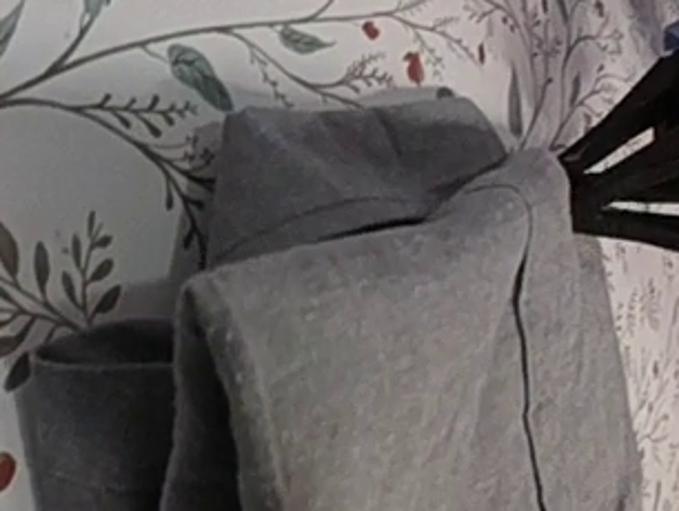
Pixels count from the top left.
How far back from the lens is the surface at (5, 301)? In cm, please.
Roughly 13.2 cm

How far back from the lens is the surface at (460, 14)? In cm, please.
Roughly 27.5 cm

How far back from the lens is the surface at (63, 221)? In cm, please.
Roughly 14.2 cm

How far back from the lens is the surface at (45, 152)? In cm, please.
Roughly 14.0 cm

How far back from the lens is the surface at (551, 56)? In cm, please.
Roughly 34.4 cm

How far back from the lens is the surface at (223, 21)? In cm, please.
Roughly 18.0 cm

